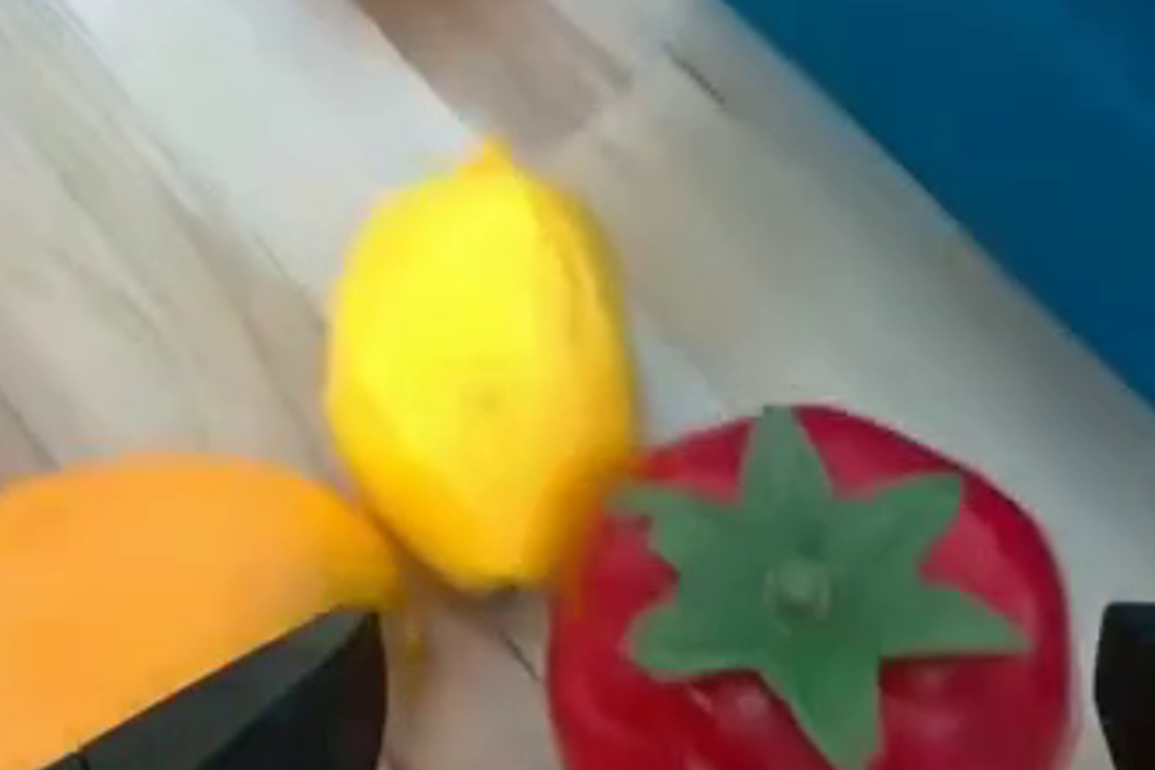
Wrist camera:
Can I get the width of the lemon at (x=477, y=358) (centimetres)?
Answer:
Approximately 4.5 centimetres.
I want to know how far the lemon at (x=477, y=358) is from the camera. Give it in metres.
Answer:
Its depth is about 0.156 metres.
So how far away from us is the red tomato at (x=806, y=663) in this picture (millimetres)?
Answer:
The red tomato at (x=806, y=663) sits about 122 millimetres away.
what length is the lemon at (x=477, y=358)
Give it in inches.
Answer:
I'd say 2.7 inches.
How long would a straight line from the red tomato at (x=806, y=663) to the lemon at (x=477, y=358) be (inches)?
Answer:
Somewhere around 2.5 inches.
